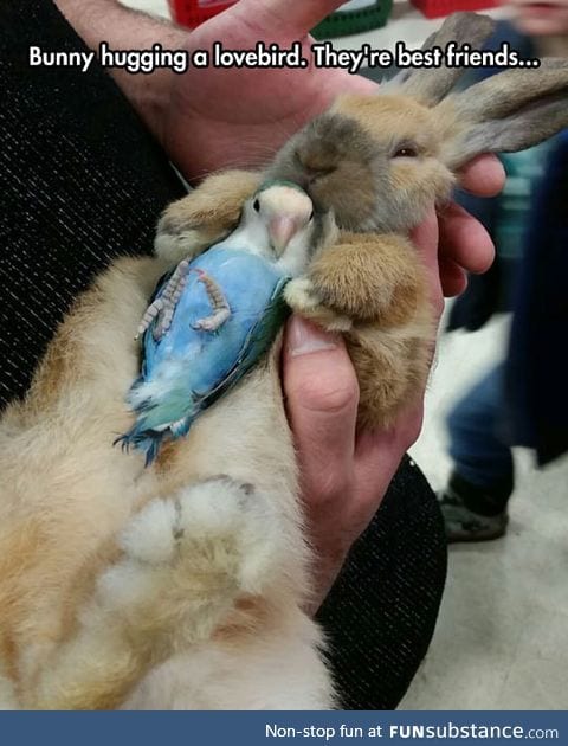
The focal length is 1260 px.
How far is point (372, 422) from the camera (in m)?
0.53
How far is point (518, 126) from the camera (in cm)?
58.7
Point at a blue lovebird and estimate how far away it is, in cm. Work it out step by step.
Pixel: (218, 314)
Endpoints: (128, 447), (301, 191)
Size in pixels = √((301 - 128)² + (447 - 191)²) = 309 px
Physical size ≈ 12.0 cm
Depth = focal length × physical size / size in pixels = 1260 × 12.0 / 309 = 48.9 cm
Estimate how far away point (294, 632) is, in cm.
47.2
